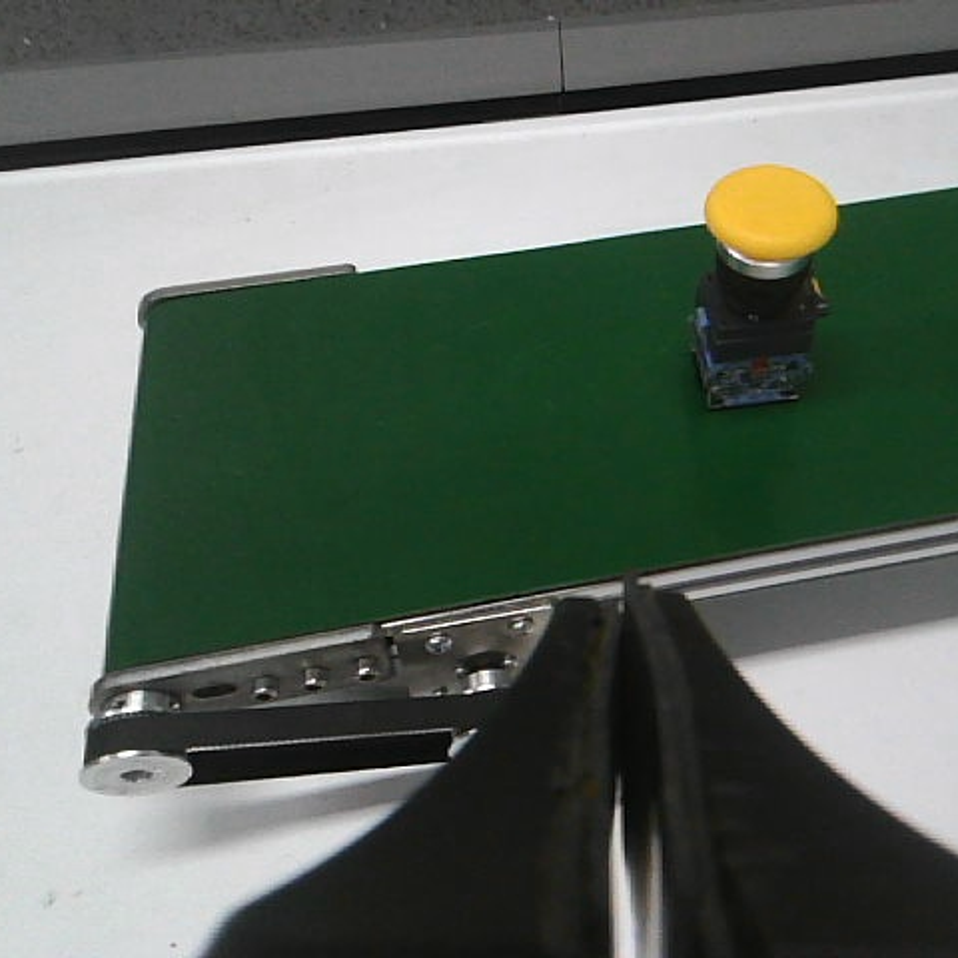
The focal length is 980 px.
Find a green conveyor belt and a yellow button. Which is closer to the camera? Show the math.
Green conveyor belt: at (412, 440), depth: about 32.3 cm
Yellow button: at (767, 210), depth: about 27.3 cm
Compare the depths: 27.3 < 32.3
Closer to the camera: yellow button
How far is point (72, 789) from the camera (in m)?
0.32
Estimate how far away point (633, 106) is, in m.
0.56
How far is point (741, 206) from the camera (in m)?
0.27
